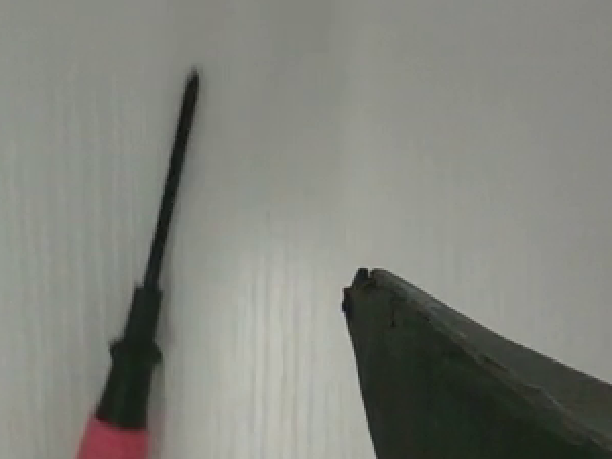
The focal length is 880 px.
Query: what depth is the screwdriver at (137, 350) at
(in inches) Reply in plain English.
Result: 11.2 in.
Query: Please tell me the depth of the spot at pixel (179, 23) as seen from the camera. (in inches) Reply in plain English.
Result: 10.9 in or so.
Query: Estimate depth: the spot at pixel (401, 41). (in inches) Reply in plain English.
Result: Close to 11.4 in.
